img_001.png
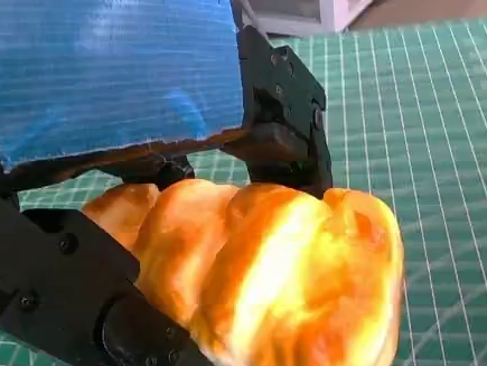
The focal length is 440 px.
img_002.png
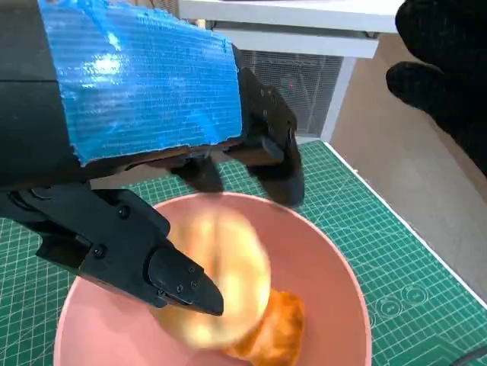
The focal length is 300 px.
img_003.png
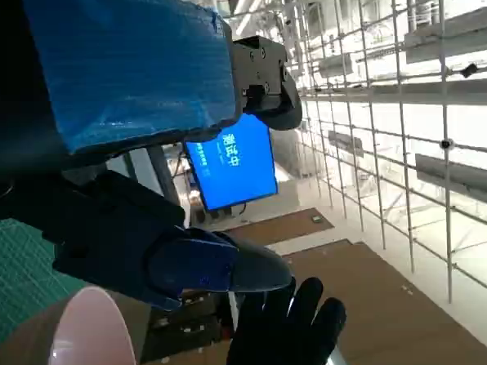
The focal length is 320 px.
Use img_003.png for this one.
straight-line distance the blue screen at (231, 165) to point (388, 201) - 311.8 centimetres
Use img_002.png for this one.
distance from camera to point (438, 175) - 160.0 centimetres
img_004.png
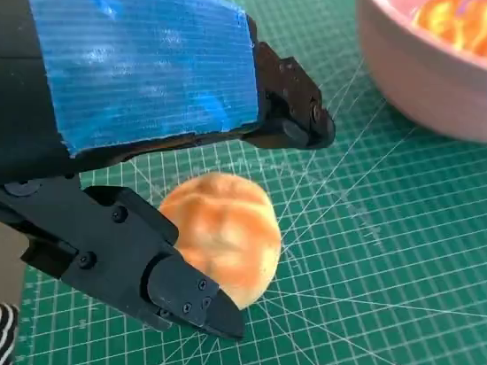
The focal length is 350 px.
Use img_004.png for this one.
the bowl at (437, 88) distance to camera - 18.3 centimetres
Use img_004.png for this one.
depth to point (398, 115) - 26.5 centimetres
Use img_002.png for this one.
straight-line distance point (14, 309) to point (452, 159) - 202.3 centimetres
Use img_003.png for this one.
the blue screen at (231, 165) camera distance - 134.1 centimetres
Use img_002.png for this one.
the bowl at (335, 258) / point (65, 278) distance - 26.3 centimetres
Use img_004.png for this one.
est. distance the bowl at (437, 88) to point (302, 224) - 10.9 centimetres
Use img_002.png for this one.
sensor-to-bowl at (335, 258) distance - 23.3 centimetres
